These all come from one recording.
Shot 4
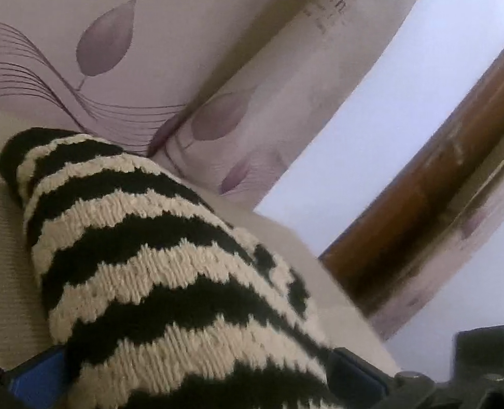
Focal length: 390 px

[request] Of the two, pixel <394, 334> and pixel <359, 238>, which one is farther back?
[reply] Pixel <394, 334>.
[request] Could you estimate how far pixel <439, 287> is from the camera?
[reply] Approximately 56.8 inches.
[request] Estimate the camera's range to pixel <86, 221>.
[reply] Approximately 5.9 inches.
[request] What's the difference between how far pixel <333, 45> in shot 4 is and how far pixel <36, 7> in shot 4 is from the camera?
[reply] Approximately 8.2 inches.
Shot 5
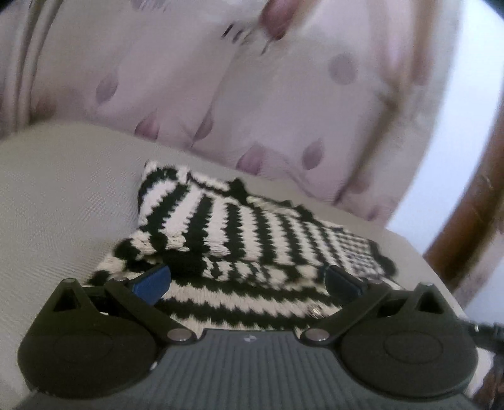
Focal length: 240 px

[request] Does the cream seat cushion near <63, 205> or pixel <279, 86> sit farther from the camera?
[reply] Pixel <279, 86>.
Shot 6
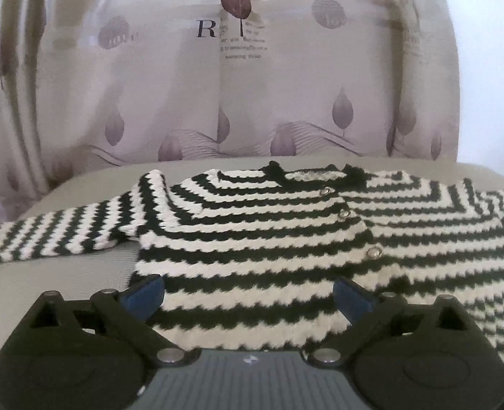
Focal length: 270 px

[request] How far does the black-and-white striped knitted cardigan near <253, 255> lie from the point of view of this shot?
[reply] Approximately 10.3 inches.
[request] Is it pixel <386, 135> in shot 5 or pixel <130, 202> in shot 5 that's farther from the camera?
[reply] Pixel <386, 135> in shot 5.
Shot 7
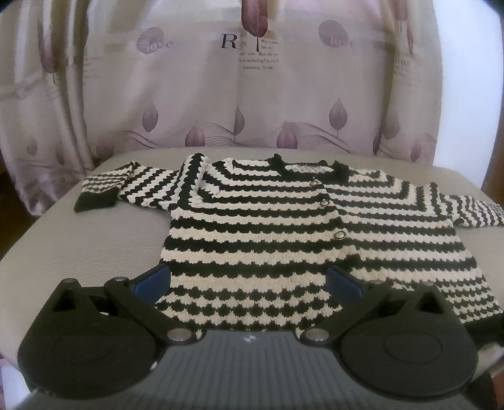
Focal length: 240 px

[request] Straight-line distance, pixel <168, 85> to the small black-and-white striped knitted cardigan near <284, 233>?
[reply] Approximately 20.7 inches.
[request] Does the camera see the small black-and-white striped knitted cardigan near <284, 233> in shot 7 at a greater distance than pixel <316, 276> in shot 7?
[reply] Yes.
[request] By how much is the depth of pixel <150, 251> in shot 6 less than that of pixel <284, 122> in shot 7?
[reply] 14.9 inches.
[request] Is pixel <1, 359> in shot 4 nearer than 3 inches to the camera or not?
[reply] No.
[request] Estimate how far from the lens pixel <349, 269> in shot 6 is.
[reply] Approximately 9.3 inches.
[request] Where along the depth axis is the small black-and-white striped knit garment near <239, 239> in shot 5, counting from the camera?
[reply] Approximately 10.7 inches.
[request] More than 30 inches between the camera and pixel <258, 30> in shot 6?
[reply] No.
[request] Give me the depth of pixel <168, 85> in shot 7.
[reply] Approximately 22.5 inches.
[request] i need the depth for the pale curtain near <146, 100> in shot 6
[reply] Approximately 21.8 inches.
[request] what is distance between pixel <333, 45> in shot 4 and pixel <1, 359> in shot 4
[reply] Approximately 19.4 inches.
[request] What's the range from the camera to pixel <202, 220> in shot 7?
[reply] Approximately 13.5 inches.
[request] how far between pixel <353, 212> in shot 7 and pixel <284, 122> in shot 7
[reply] Approximately 14.3 inches.
